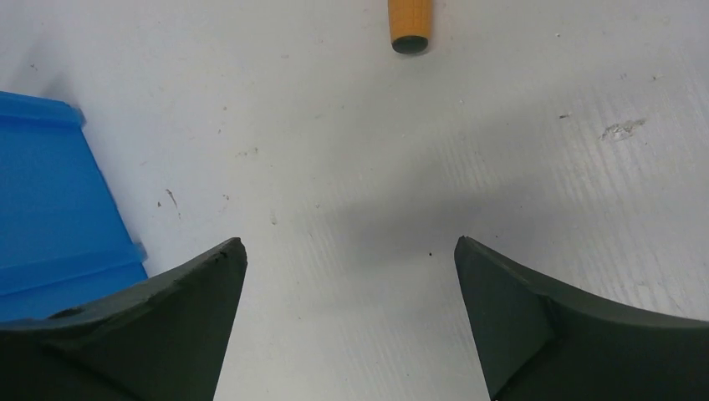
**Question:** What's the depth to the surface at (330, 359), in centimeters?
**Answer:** 23.1 cm

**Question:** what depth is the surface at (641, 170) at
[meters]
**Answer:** 0.157 m

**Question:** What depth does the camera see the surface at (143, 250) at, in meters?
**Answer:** 0.296 m

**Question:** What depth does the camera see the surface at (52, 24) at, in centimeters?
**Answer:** 32.2 cm

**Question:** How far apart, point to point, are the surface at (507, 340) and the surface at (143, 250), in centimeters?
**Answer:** 29.3 cm

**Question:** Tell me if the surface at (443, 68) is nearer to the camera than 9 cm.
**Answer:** No

